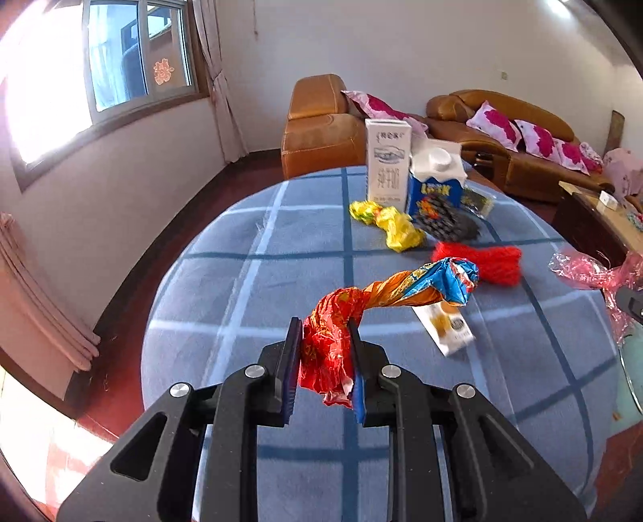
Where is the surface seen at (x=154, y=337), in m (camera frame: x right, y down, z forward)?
(-0.165, 0.073, 0.197)

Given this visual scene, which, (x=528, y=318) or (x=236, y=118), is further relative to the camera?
(x=236, y=118)

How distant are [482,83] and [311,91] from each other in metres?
2.029

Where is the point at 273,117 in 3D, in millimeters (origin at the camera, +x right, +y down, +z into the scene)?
(-485, -1485, 2161)

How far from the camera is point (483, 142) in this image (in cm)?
132.8

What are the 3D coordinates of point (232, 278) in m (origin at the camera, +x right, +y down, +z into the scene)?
(-0.098, 0.016, 0.260)

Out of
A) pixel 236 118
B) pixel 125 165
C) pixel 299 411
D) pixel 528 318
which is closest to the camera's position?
pixel 299 411

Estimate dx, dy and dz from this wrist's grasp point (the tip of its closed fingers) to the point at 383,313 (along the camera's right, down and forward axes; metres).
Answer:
(0.056, 0.010, 0.086)

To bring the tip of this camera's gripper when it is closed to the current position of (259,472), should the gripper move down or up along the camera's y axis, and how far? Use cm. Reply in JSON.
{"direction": "down", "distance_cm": 10.3}

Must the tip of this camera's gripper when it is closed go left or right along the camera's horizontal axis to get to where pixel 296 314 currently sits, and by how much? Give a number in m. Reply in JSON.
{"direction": "left", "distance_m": 0.023}

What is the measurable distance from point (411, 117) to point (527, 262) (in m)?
1.738

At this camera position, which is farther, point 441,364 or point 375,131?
point 375,131

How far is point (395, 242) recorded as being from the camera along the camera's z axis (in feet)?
0.867

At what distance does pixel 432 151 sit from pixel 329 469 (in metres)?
0.335

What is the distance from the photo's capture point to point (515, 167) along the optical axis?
1335 mm

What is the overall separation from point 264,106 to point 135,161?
148.3 cm

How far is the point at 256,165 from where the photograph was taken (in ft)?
7.341

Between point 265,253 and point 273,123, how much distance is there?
242.2 centimetres

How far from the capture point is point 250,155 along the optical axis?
2465 mm

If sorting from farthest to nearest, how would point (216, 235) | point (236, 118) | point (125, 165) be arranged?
point (236, 118), point (125, 165), point (216, 235)

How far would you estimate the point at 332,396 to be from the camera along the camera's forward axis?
3.90 inches

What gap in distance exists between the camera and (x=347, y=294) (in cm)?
13.0

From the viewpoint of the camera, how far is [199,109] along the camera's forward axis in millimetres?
1636

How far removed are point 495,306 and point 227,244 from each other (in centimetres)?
32.2

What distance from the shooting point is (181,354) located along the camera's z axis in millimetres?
185

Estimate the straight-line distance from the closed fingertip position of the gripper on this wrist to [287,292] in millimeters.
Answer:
118

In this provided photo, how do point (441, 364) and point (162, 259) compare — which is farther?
point (162, 259)
